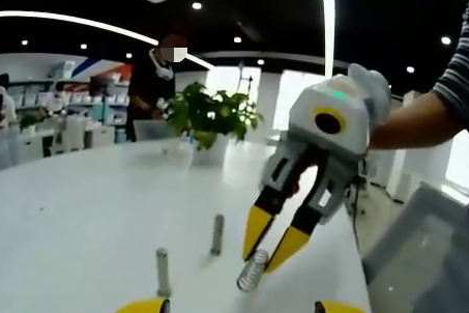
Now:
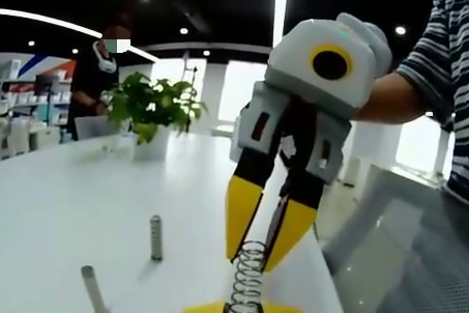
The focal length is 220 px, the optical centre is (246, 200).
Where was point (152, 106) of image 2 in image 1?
[212, 115]
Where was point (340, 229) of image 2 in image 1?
[379, 240]
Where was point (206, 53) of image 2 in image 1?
[260, 62]
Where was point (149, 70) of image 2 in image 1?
[204, 77]
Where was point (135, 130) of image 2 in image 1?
[194, 136]
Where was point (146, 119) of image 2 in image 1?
[206, 127]
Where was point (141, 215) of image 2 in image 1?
[200, 213]
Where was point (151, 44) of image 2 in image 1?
[205, 51]
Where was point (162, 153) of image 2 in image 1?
[220, 160]
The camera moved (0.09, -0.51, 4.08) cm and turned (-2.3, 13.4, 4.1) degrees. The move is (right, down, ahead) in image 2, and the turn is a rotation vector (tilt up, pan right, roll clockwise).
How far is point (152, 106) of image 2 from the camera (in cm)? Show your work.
In image 1: (212, 115)
Lens distortion: too large to triangulate
Estimated depth ≈ 68.4 cm
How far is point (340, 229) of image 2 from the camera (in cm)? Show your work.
In image 1: (379, 240)
Lens distortion: too large to triangulate
Estimated depth ≈ 32.8 cm
